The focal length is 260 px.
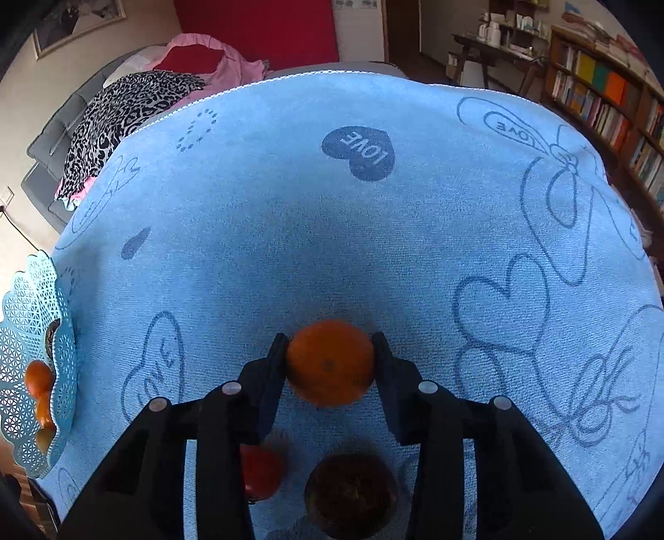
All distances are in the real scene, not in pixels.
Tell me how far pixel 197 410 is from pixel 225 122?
29.7 cm

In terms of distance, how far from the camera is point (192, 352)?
13.1cm

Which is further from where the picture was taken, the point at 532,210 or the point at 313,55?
the point at 313,55

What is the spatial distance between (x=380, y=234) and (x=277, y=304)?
0.075 metres

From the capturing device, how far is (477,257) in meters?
0.138

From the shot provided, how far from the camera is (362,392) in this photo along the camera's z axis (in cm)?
10.0

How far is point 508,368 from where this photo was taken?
10.6 centimetres

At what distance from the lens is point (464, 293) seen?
0.130 m

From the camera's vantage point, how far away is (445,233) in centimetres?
15.0

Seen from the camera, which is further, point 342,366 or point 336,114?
point 336,114

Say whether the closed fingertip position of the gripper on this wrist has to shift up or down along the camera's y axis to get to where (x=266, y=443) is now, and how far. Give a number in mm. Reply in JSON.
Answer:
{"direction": "down", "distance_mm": 48}

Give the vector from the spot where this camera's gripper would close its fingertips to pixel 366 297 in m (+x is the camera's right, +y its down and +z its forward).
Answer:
(0.019, -0.024, 0.008)

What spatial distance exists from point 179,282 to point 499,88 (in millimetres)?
2938

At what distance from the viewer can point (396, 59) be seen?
8.825 feet

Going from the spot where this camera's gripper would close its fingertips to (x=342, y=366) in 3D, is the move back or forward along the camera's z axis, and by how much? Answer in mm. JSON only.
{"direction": "back", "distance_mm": 32}

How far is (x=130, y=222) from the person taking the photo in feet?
0.638

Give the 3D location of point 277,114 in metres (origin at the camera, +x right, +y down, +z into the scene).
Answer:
(-0.057, -0.174, 0.238)

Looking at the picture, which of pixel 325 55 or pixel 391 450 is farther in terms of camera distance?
pixel 325 55

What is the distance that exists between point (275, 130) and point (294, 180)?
0.088m

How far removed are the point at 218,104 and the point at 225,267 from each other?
0.258 m

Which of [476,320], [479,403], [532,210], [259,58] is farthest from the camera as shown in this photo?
[259,58]

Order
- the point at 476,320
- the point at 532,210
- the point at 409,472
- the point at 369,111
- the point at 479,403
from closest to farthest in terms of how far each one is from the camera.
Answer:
the point at 479,403 < the point at 409,472 < the point at 476,320 < the point at 532,210 < the point at 369,111

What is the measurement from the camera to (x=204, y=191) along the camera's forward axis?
0.645 ft

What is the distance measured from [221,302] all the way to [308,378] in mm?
78

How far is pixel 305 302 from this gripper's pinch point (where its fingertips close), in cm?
2.7

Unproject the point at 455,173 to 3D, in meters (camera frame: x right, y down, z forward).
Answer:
(0.101, -0.081, 0.177)

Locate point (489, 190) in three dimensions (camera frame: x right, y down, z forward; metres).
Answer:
(0.125, -0.065, 0.164)
